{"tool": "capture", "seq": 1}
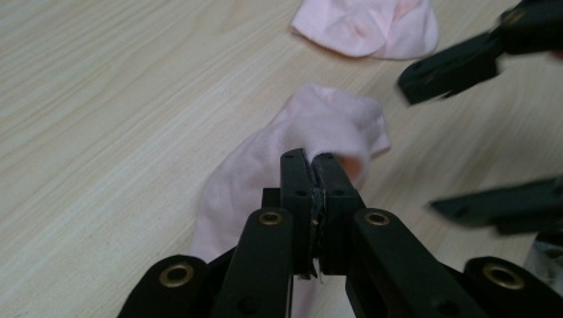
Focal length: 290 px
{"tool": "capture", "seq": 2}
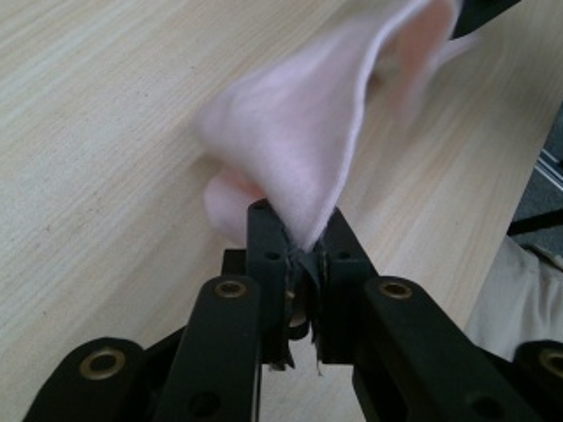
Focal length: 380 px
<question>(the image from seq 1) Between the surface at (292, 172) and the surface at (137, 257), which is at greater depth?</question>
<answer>the surface at (137, 257)</answer>
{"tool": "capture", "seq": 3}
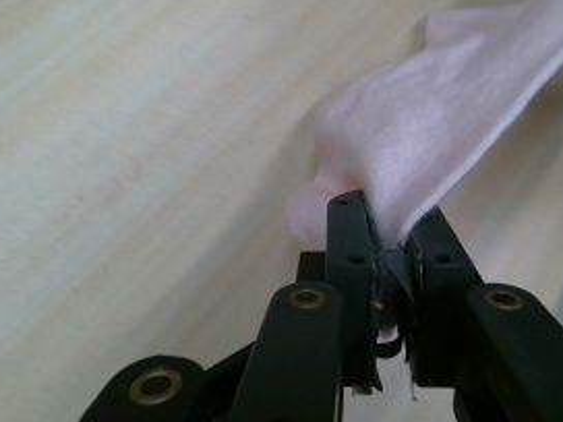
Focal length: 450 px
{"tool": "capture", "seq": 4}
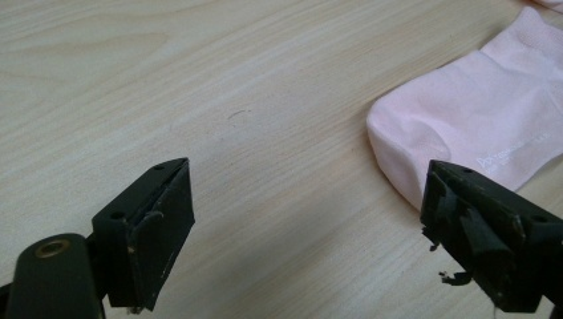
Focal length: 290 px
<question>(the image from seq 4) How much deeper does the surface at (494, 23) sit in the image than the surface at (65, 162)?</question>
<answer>77 mm</answer>
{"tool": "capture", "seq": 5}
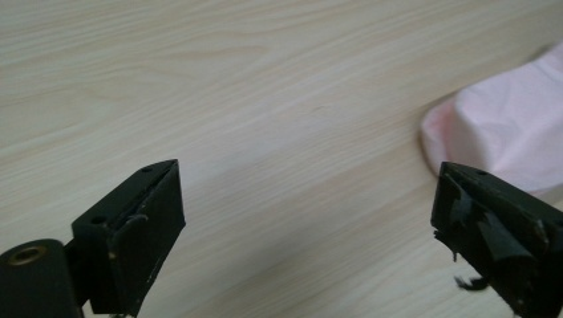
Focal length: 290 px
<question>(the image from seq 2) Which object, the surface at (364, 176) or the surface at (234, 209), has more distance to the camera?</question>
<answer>the surface at (364, 176)</answer>
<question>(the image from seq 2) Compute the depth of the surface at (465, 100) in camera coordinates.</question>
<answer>216 mm</answer>
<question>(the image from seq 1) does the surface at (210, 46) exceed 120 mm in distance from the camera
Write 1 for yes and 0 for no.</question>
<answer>1</answer>
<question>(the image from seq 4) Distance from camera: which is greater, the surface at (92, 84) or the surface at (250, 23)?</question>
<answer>the surface at (250, 23)</answer>
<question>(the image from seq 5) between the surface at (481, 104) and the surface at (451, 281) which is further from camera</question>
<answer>the surface at (481, 104)</answer>
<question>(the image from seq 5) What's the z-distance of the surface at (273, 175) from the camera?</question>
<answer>168 mm</answer>
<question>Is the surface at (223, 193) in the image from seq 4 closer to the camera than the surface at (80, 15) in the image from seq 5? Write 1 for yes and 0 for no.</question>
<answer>1</answer>
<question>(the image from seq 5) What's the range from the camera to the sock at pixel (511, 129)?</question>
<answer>185 mm</answer>
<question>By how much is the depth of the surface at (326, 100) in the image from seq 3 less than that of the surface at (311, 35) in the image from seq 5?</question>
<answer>42 mm</answer>
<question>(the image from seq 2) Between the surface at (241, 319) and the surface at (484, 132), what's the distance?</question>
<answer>199 mm</answer>
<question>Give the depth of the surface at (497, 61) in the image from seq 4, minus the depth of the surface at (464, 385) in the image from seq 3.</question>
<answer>110 mm</answer>
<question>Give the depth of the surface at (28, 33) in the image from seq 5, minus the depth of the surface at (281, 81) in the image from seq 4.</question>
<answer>35 mm</answer>
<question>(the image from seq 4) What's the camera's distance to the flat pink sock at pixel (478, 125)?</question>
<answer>161 mm</answer>
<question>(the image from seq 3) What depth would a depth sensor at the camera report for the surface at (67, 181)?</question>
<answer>150 mm</answer>
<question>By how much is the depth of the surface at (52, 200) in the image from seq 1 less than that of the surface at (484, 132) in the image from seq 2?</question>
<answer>59 mm</answer>
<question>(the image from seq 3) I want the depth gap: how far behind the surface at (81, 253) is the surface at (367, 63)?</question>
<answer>35 mm</answer>
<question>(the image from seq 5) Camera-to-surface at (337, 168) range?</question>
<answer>173 mm</answer>
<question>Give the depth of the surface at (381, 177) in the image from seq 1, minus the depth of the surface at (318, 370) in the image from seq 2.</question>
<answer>32 mm</answer>
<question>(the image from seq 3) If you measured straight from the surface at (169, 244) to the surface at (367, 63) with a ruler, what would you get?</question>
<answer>105 mm</answer>
